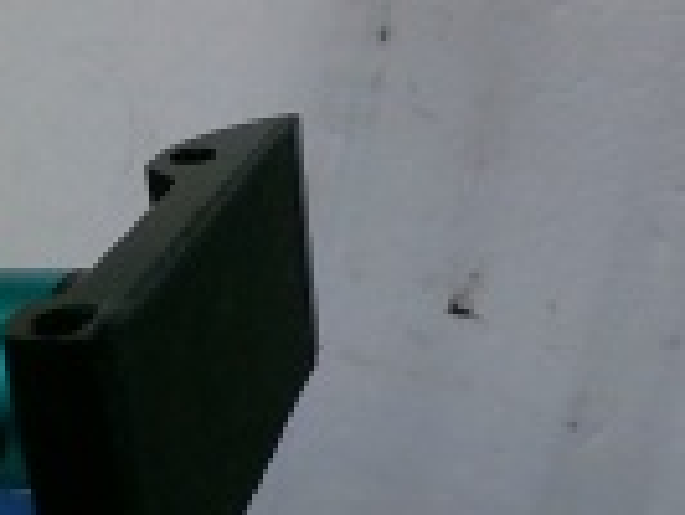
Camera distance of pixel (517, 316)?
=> 29.3 centimeters
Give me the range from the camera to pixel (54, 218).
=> 33.9 centimeters
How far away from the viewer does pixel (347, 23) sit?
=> 30.3 centimeters
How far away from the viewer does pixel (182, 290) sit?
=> 8.4 centimeters
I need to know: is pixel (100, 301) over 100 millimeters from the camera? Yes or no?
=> No
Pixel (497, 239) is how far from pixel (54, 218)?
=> 12.8 centimeters
